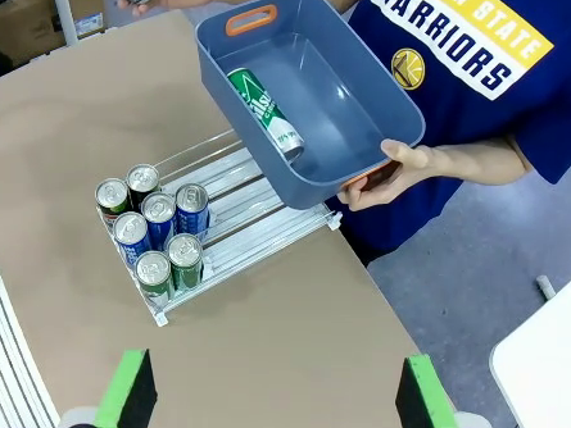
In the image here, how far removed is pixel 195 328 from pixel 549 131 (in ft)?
2.080

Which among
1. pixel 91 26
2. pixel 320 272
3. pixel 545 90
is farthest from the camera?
pixel 91 26

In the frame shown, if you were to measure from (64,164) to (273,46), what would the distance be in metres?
0.468

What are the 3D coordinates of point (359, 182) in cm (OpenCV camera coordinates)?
(9.5, -4.0, 58.3)

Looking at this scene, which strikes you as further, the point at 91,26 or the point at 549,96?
the point at 91,26

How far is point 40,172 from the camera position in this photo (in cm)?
81.6

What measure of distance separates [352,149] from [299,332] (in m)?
0.323

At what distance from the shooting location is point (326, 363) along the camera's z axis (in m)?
0.748

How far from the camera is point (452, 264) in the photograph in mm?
1906

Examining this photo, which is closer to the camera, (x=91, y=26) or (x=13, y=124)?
(x=13, y=124)

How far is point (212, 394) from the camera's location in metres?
0.698

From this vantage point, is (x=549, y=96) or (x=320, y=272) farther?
(x=320, y=272)

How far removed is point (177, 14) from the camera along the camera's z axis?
105.5 centimetres

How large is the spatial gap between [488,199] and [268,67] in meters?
1.738

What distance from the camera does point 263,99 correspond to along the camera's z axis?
615 mm

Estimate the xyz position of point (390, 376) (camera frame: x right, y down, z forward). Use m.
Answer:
(0.185, 0.280, 0.755)

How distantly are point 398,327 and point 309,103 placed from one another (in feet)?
1.385

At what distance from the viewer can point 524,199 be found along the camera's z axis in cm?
213.3

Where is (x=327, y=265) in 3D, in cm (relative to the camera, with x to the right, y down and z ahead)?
(7.7, 9.3, 82.7)

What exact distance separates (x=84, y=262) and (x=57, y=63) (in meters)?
0.498

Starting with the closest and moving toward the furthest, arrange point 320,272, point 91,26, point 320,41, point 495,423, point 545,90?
point 545,90, point 320,41, point 320,272, point 495,423, point 91,26

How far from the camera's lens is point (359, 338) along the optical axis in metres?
0.776

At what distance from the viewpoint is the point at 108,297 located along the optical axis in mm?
738
